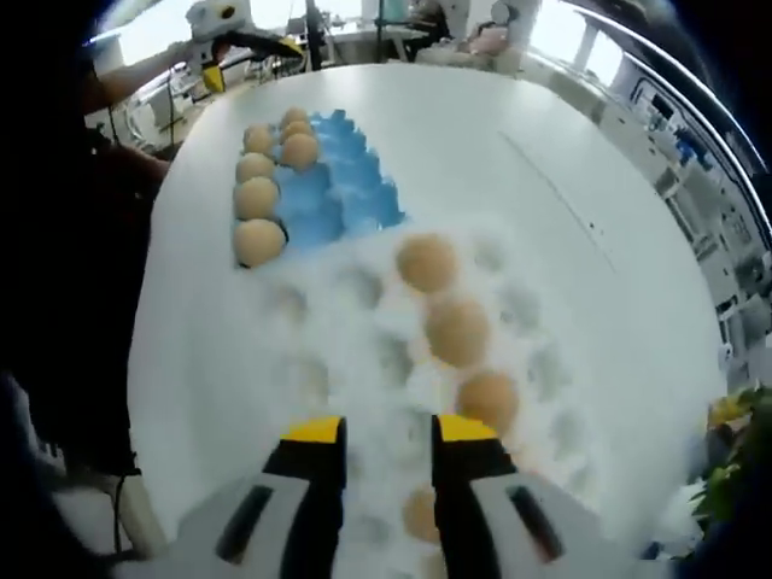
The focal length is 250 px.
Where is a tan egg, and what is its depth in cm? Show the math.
Position in the image: (427, 264)
Opposite edges: (397, 267), (455, 259)
Size in pixels = √((455 − 397)² + (267 − 259)²) = 59 px
Actual size ≈ 3.8 cm
Depth = focal length × actual size / size in pixels = 250 × 3.8 / 59 = 16.1 cm
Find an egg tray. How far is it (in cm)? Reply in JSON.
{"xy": [339, 199], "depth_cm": 19.1}
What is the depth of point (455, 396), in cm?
13.6
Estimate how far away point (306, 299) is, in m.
0.158
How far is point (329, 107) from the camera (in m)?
0.330
